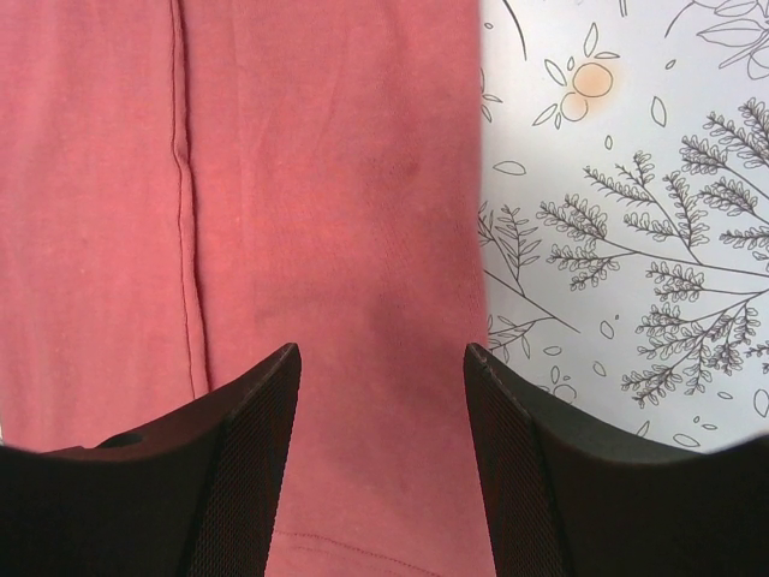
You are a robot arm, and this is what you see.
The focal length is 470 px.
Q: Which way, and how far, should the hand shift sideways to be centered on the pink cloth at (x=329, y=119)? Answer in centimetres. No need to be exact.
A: The left/right gap between the gripper fingers and the pink cloth at (x=329, y=119) measures 2 cm to the left.
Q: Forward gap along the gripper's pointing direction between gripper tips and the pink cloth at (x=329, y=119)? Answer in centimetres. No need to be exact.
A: Only counting the approach direction, the pink cloth at (x=329, y=119) is forward of the fingertip plane by 9 cm.
